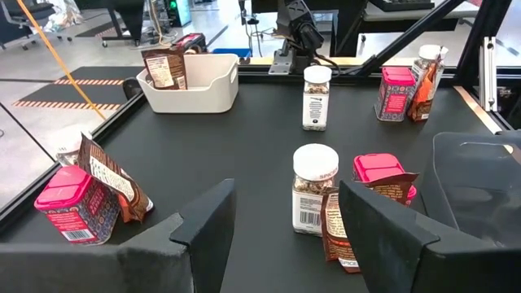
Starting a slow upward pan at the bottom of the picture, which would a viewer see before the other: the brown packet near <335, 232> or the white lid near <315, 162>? the brown packet
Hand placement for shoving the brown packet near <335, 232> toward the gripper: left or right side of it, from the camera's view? right
